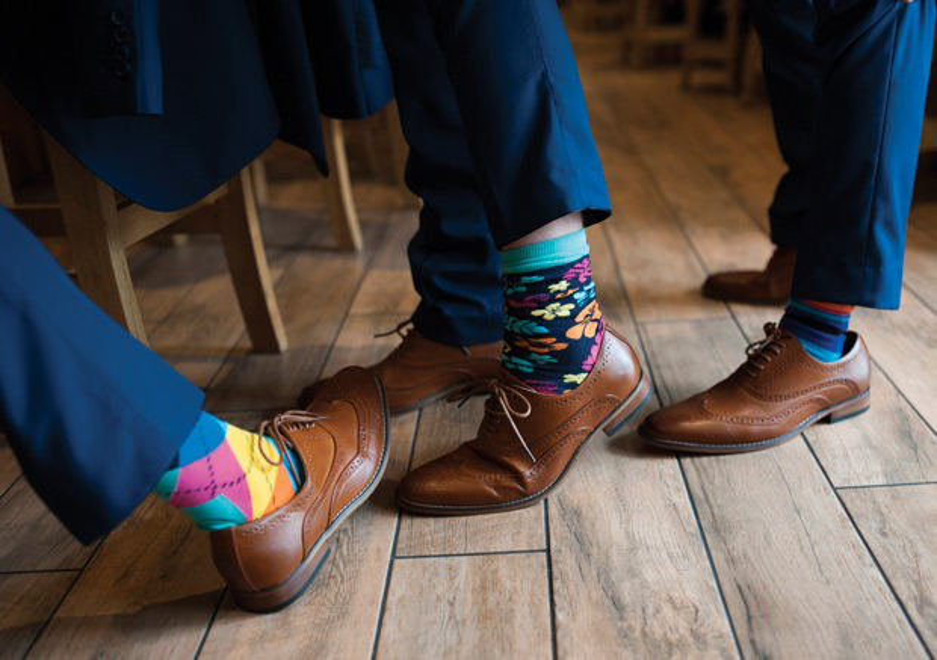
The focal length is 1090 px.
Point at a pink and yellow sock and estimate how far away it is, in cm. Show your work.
Pixel: (227, 476)
Opposite edges: (162, 476), (298, 479)
Apparent size = √((298 - 162)² + (479 - 476)²) = 136 px
True size ≈ 11.3 cm
Distance from the camera = focal length × true size / apparent size = 1090 × 11.3 / 136 = 90.6 cm
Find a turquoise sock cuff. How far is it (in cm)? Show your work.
Pixel: (546, 254)
Opposite edges: (502, 266), (588, 243)
Apparent size = √((588 - 502)² + (266 - 243)²) = 89 px
True size ≈ 8.1 cm
Distance from the camera = focal length × true size / apparent size = 1090 × 8.1 / 89 = 99.2 cm
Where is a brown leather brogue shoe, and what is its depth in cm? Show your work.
Pixel: (528, 440)
Opposite edges: (407, 509), (643, 370)
Apparent size = √((643 - 407)² + (509 - 370)²) = 274 px
True size ≈ 26.4 cm
Distance from the camera = focal length × true size / apparent size = 1090 × 26.4 / 274 = 105.0 cm
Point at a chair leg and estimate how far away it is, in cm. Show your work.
Pixel: (95, 239)
Opposite edges: (47, 135), (144, 342)
Apparent size = √((144 - 47)² + (342 - 135)²) = 229 px
True size ≈ 23.8 cm
Distance from the camera = focal length × true size / apparent size = 1090 × 23.8 / 229 = 113.3 cm
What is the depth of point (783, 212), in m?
1.42
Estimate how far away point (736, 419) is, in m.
1.11
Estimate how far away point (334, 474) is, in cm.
102.0
